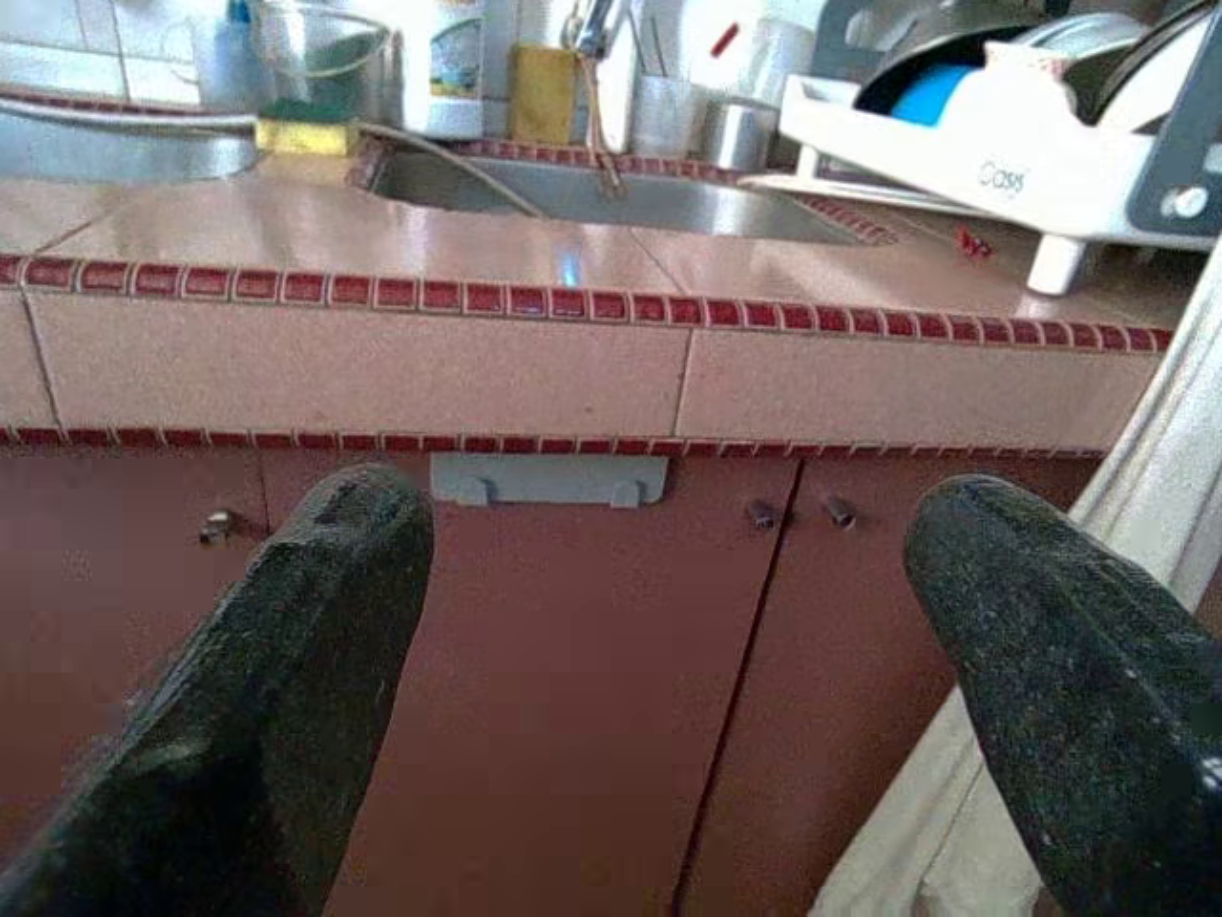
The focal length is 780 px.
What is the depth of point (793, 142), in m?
0.83
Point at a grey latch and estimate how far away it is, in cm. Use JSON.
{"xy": [625, 482], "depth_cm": 46.4}
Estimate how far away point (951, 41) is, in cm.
69.9
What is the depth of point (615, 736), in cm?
60.4
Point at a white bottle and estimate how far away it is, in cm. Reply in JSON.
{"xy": [440, 29], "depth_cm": 69.2}
